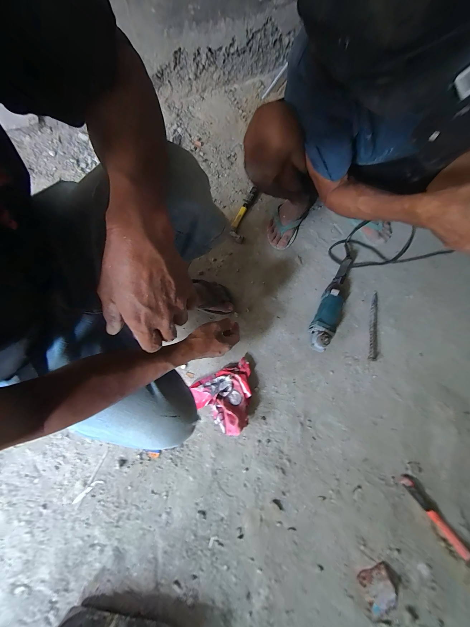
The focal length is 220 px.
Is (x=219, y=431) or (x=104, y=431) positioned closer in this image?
(x=104, y=431)

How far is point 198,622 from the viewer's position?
55.0 centimetres

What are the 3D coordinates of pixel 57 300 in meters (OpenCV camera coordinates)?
(-0.297, -0.021, 0.374)

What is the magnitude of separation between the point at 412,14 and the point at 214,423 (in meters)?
0.781

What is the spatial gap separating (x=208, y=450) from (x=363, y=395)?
0.492 meters

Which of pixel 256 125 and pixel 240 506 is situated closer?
pixel 256 125

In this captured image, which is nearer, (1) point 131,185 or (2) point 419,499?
(1) point 131,185

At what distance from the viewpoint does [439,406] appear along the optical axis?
2.191ft

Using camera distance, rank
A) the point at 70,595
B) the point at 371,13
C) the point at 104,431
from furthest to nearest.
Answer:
the point at 70,595, the point at 104,431, the point at 371,13

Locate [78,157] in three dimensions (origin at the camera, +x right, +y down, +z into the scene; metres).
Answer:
(-0.599, -0.599, 0.859)

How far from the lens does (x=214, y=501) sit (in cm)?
62.5

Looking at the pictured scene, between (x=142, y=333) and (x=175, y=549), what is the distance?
2.370ft

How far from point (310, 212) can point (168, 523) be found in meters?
1.064

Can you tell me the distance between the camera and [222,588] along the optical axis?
0.582m

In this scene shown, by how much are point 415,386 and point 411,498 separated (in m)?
0.301

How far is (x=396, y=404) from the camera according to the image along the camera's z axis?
2.201 ft

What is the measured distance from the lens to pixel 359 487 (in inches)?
24.48

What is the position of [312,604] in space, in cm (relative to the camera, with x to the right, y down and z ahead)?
(19.5, 73.5, 56.5)

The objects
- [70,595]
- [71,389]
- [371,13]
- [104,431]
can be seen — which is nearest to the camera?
[371,13]

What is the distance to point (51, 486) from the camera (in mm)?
628

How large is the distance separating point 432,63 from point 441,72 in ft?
0.040

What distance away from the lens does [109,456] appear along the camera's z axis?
0.645m

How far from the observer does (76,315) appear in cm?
38.1
